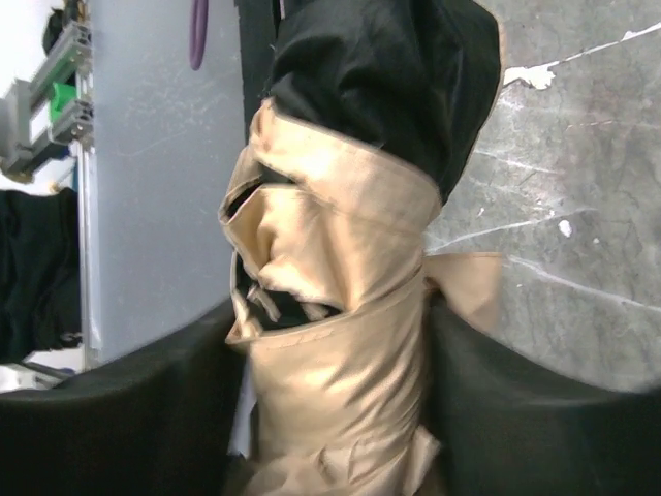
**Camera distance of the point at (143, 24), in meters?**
About 0.57 m.

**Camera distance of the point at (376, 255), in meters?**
About 0.09 m.

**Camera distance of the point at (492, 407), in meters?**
About 0.07 m.

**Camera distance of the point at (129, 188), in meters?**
About 0.59 m.

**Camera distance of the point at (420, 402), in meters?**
About 0.11 m.

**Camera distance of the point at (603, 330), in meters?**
About 0.21 m.

